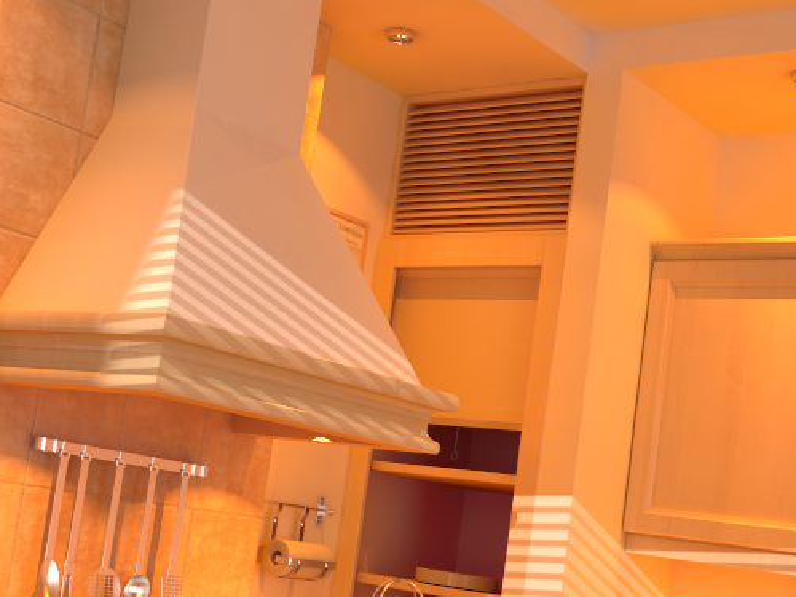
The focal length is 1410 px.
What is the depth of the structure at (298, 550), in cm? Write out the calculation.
Edge pixels: (320, 495), (320, 579)
Physical size: about 21.7 cm
Apparent size = 579 - 495 = 84 px
Distance from the camera = focal length * physical size / apparent size = 1410 * 21.7 / 84 = 364.2 cm
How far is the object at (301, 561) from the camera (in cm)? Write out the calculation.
Edge pixels: (259, 555), (334, 564)
Physical size: about 19.6 cm
Apparent size = sqrt((334 - 259)^2 + (564 - 555)^2) = 76 px
Distance from the camera = focal length * physical size / apparent size = 1410 * 19.6 / 76 = 363.6 cm
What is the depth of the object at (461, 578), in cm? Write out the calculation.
Edge pixels: (415, 573), (497, 586)
Physical size: about 22.5 cm
Apparent size = sqrt((497 - 415)^2 + (586 - 573)^2) = 83 px
Distance from the camera = focal length * physical size / apparent size = 1410 * 22.5 / 83 = 382.2 cm
